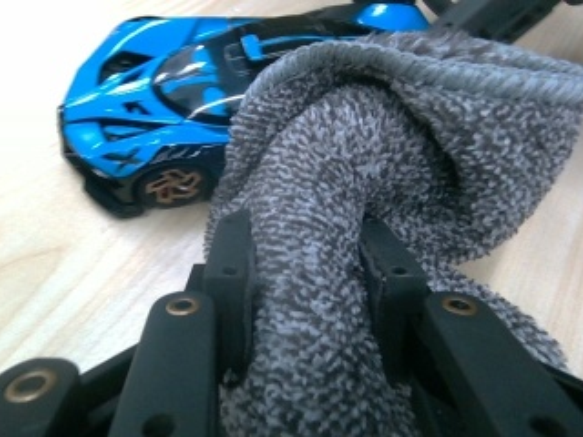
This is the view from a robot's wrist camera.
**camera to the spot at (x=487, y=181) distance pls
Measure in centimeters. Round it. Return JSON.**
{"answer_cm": 9}

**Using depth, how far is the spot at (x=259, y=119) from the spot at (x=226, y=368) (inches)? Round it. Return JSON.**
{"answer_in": 2}

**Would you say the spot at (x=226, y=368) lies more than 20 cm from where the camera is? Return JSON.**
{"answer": false}

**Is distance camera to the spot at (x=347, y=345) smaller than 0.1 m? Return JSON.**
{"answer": true}

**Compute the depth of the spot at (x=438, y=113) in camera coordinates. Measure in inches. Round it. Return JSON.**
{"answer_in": 3}

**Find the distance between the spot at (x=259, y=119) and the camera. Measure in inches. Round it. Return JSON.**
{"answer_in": 4}

